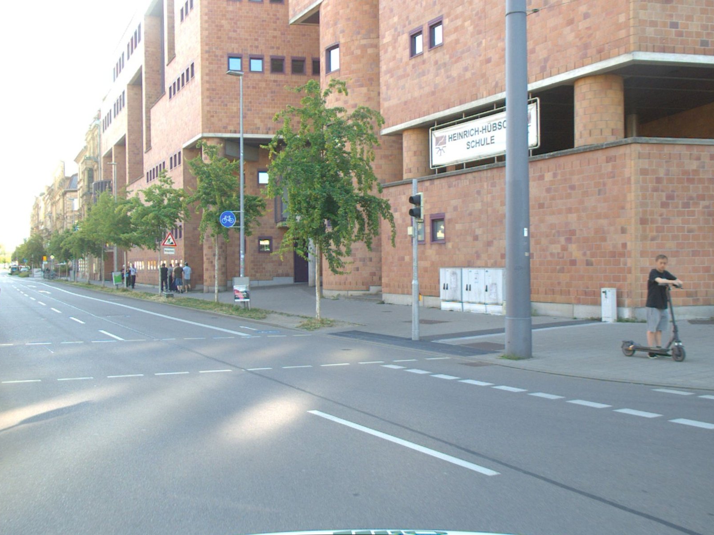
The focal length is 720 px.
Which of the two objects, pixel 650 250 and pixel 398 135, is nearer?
pixel 650 250

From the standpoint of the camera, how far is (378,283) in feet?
102

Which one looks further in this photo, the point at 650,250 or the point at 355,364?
the point at 650,250

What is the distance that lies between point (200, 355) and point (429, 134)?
14.9 m

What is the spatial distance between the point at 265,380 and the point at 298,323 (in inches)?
521

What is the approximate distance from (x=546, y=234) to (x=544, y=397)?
12454mm

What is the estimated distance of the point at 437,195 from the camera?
2565 centimetres

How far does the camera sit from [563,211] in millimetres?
20487

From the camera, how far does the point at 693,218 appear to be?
18.8m

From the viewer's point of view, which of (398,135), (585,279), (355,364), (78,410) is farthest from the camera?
(398,135)

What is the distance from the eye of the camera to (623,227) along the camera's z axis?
18.7 metres

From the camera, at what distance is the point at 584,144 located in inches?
792

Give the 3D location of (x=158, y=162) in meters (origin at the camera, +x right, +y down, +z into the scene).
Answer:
(-14.06, -7.14, 50.93)

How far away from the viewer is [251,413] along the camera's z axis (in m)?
8.29

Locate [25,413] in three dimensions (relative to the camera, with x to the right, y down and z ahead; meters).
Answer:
(-3.84, 1.61, 8.33)

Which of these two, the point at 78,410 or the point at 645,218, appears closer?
the point at 78,410

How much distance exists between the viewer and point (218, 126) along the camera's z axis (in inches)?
1594

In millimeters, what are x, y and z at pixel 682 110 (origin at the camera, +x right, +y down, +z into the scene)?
(10881, -5010, 24160)

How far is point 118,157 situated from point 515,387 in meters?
66.7

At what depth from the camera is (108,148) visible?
242 feet

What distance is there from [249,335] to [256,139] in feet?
74.9

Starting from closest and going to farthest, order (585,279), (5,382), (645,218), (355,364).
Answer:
(5,382), (355,364), (645,218), (585,279)

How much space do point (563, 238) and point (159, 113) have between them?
1472 inches
